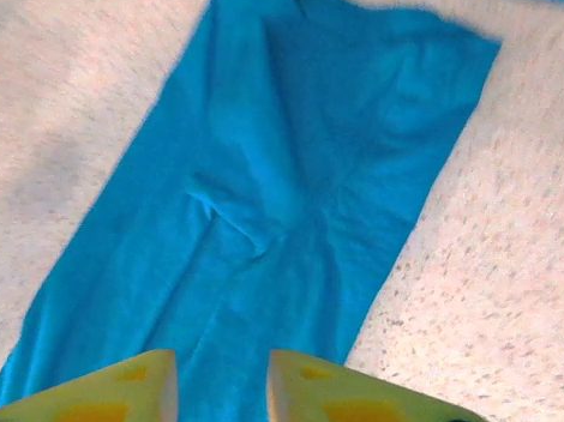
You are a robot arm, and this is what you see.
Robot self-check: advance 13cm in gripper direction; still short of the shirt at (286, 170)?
Yep
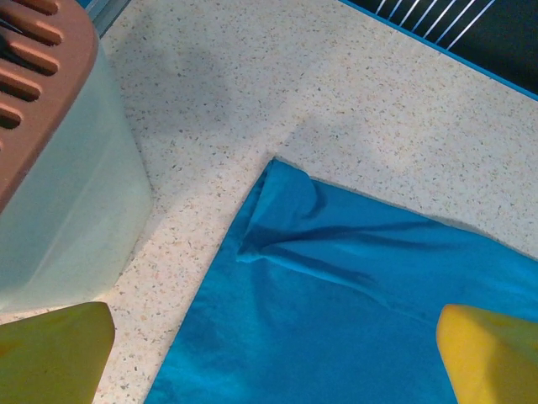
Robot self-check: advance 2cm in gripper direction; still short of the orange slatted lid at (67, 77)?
Yep
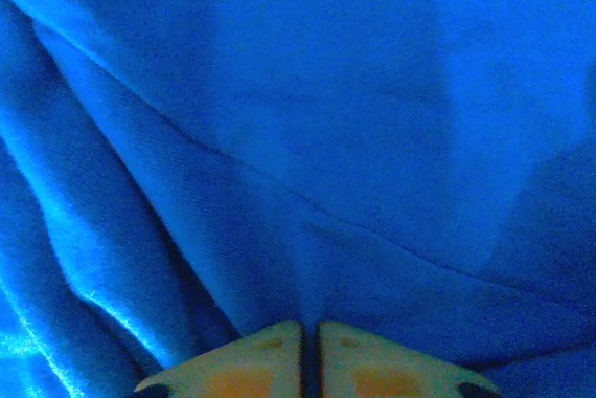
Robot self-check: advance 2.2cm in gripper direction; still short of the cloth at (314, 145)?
Nope
